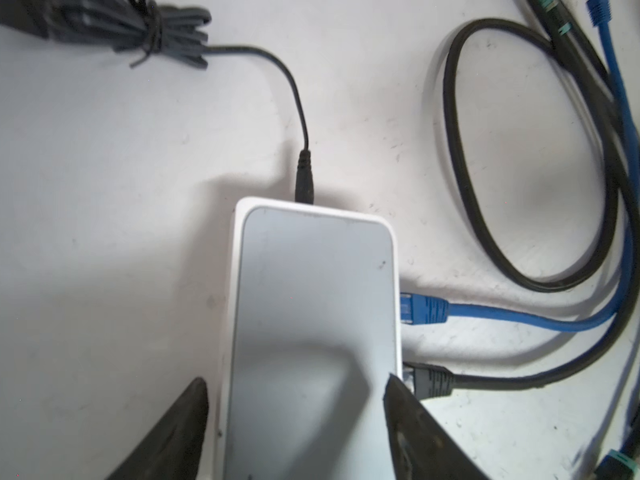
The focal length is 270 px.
### Should someone who says the black plug @ (431, 380) appears left of the gripper in the wrist camera view be corrected?
Yes.

### Would a person facing the camera see the black plug @ (431, 380) to the right of the switch @ (311, 311)?
No.

### Which edge of the blue plug @ (423, 311), right or left as the camera sees it, should a person grab to hold it at the end farthest from the gripper?
Right.

### Suppose a light puff of air blows the blue plug @ (423, 311) slightly toward the camera's right. Do the blue plug @ (423, 311) and the switch @ (311, 311) end up closer together or further apart?
Further apart.

